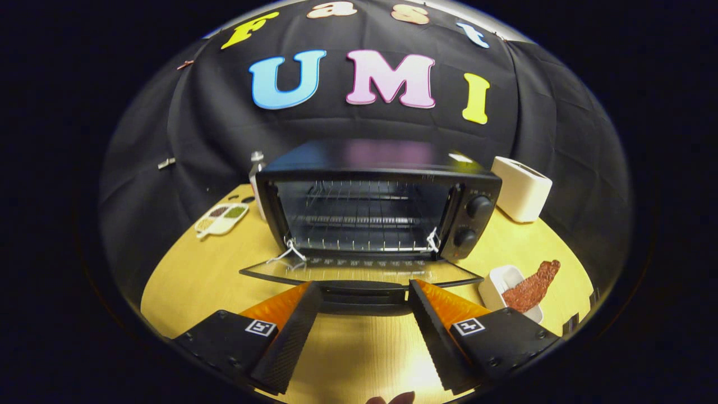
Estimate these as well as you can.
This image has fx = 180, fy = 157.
When you look at this photo, can you tell me which of the two, the dark handle at [363, 289] or the small white dish at [496, 280], is positioned farther away from the camera that took it?
Answer: The small white dish.
Is the divided white tray at [220, 217] nearer than 0.3 m to the camera or not? True or false?
Answer: False.
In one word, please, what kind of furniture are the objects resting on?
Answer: Table
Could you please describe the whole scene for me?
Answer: A fisheye view shows a black appliance with its door open, standing on a light yellow-brown surface between a divided white tray on the left and white containers on the right. Two black and orange gripper fingers reach in from the bottom. Behind everything hangs a dark cloth with colorful letters on it.
What's the z-distance of the point at [521, 188] from the camera? Measure in m.
Answer: Approximately 0.359 m.
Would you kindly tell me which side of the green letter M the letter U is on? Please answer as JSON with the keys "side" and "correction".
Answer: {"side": "left", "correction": "The letter M is pink or light purple, not green."}
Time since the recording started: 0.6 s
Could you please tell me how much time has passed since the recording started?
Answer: 0.6 s have passed since the recording started.
